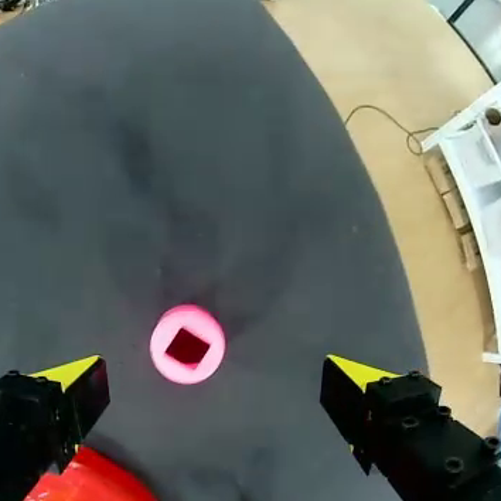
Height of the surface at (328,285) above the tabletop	0.000 m
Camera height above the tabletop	0.189 m
